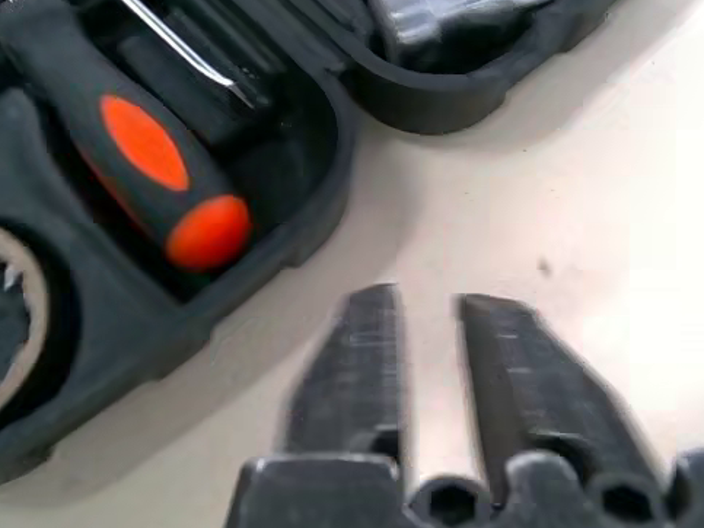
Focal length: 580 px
**What margin of depth does the surface at x=659, y=447 have over the surface at x=303, y=416?**
approximately 0.060 m

**What margin of depth does the surface at x=190, y=419 have over the surface at x=45, y=423?**
approximately 0.022 m

**What's the range from the camera to the surface at x=623, y=251?**
approximately 0.158 m

**0.1 m — is the surface at x=267, y=358 closer than that to the camera?**
no

**How far from the camera would you say the surface at x=245, y=458 is?**
approximately 0.139 m

**Determine the distance from the surface at x=303, y=416 to the surface at x=659, y=447.**
approximately 0.105 m

